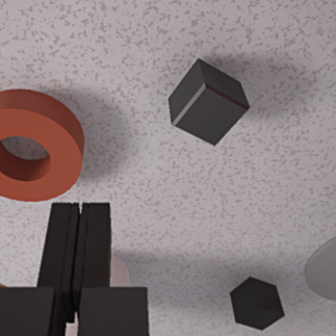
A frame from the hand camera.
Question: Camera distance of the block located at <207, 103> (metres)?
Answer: 0.197m

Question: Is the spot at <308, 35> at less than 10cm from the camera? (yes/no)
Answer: no

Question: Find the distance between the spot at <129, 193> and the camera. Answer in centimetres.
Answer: 26.8cm

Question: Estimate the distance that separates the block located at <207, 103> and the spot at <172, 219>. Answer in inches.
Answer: 4.4in

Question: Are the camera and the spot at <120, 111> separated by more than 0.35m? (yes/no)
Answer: no

